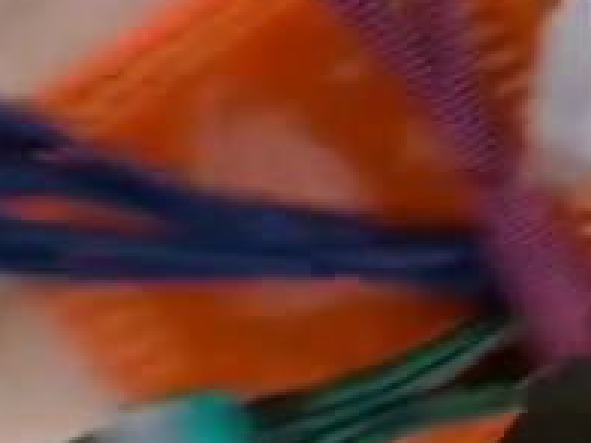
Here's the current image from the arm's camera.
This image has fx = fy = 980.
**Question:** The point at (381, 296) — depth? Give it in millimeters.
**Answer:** Roughly 257 mm.

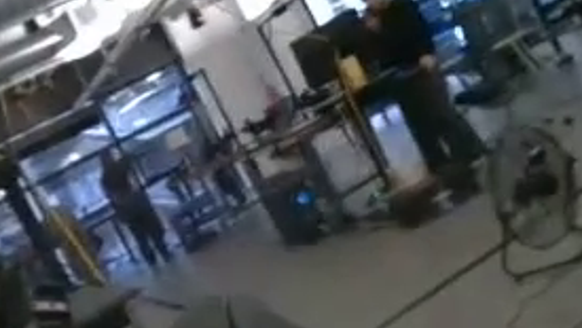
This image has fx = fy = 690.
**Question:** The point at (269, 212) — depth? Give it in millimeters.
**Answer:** Roughly 5553 mm.

